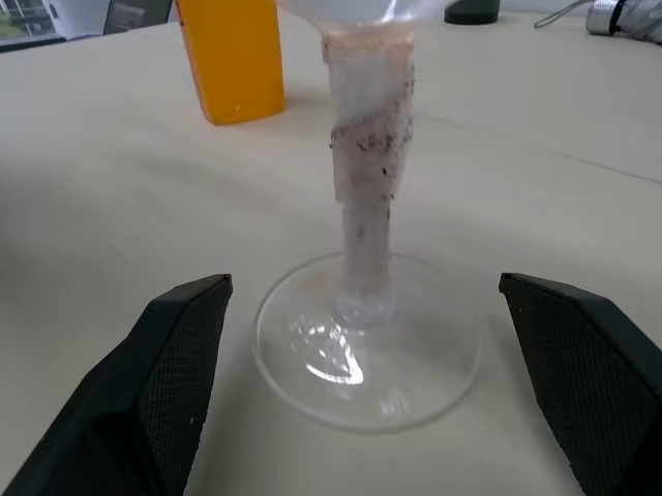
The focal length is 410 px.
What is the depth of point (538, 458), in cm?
8.4
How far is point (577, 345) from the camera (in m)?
0.07
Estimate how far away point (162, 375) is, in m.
0.06
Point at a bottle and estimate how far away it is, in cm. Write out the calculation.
Position in the image: (231, 35)
Edges: (190, 63), (280, 54)
Size in pixels = √((280 − 190)² + (63 − 54)²) = 90 px
Physical size ≈ 5.7 cm
Distance from the camera = focal length × physical size ÷ size in pixels = 410 × 5.7 ÷ 90 = 26.0 cm
